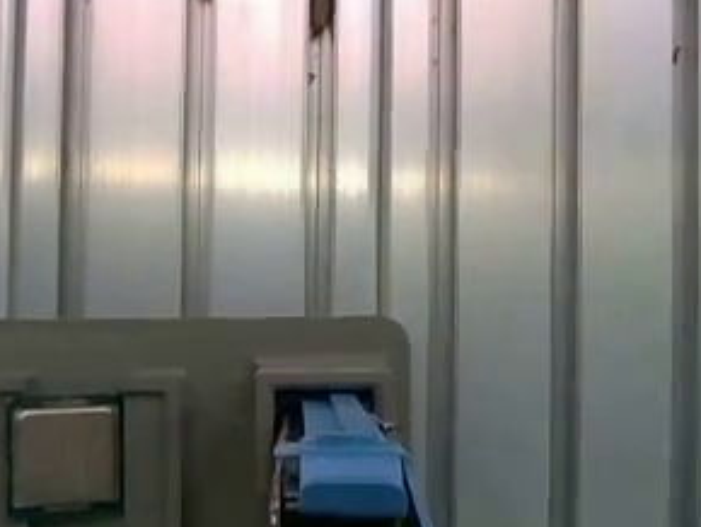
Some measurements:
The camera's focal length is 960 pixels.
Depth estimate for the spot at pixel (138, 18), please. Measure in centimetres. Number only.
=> 31.2
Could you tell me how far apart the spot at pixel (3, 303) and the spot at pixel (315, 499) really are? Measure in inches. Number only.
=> 7.5
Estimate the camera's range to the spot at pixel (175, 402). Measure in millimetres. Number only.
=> 289
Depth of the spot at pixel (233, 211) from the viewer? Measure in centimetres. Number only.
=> 31.0
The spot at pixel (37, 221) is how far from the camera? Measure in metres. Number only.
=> 0.306
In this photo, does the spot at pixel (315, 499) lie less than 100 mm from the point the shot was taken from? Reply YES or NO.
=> NO.
